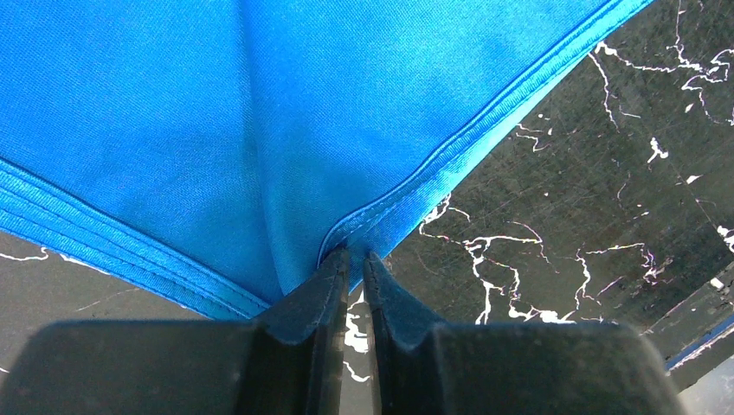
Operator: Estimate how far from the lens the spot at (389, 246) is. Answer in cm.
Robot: 14.9
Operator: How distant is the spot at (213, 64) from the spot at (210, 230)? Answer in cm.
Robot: 5.4
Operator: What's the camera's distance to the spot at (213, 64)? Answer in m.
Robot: 0.102
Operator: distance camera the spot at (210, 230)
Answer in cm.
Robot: 12.8
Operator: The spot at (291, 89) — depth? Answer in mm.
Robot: 109
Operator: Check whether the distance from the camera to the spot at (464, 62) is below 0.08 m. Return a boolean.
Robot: false
